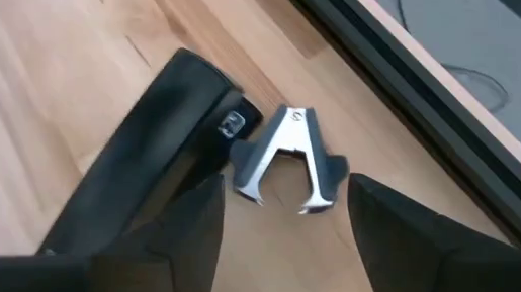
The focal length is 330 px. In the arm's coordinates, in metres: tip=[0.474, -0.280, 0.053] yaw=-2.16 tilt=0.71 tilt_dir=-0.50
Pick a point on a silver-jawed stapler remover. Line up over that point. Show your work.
Silver-jawed stapler remover: at (293, 133)
Going straight down, the gripper lands at: (288, 208)
Offset right in the image ≈ 0.004 m
Offset up in the image ≈ 0.034 m
Image right, in the arm's axes = (cos(yaw), sin(yaw)) = (cos(-2.16), sin(-2.16)) = (-0.556, -0.831)
Image up, in the arm's axes = (-sin(yaw), cos(yaw)) = (0.831, -0.556)
Move = offset right × image right + offset up × image up = 0.004 × (-0.556, -0.831) + 0.034 × (0.831, -0.556) = (0.026, -0.022) m
Goal = tip + move = (0.474, -0.280) + (0.026, -0.022) = (0.500, -0.302) m
Length of the move = √(0.026² + (-0.022)²) = 0.034 m
Lined up already (within 0.02 m)? 0.034 ≥ 0.02, so no
